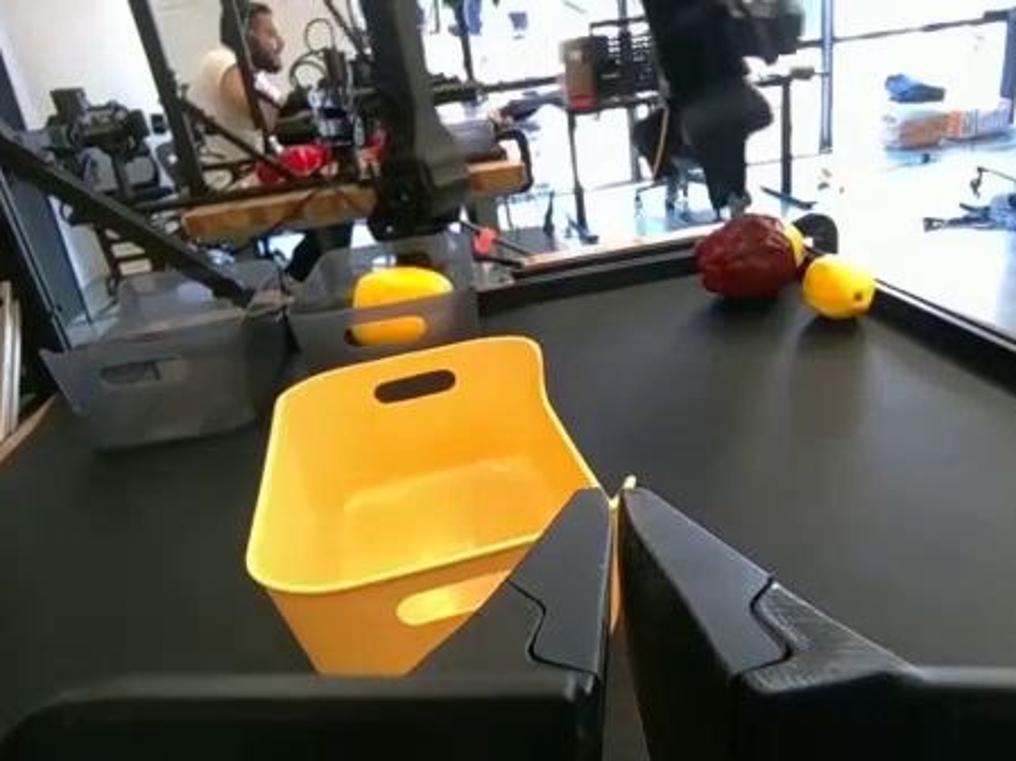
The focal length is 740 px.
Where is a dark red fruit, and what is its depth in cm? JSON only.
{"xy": [745, 257], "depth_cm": 62.4}
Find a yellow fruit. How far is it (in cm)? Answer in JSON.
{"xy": [840, 286], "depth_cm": 57.2}
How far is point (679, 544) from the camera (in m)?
0.084
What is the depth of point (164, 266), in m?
0.683
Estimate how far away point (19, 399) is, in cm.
66.1
